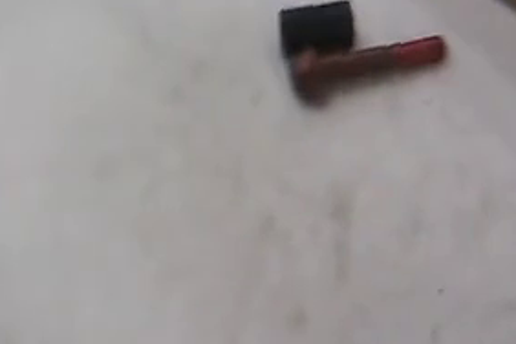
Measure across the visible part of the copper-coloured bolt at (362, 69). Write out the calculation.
Actual span ≈ 6.1 cm
Opposite edges: (292, 78), (439, 61)
Span in pixels = √((439 - 292)² + (78 - 61)²) = 148 px
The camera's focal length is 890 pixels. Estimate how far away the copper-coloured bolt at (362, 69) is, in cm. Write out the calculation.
Depth = focal length · actual span / span in pixels = 890 · 6.1 / 148 = 36.7 cm
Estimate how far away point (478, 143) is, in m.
0.34
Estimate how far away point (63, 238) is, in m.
0.34
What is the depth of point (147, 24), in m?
0.39
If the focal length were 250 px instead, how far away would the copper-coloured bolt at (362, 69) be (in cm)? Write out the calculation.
Depth = focal length · actual span / span in pixels = 250 · 6.1 / 148 = 10.3 cm
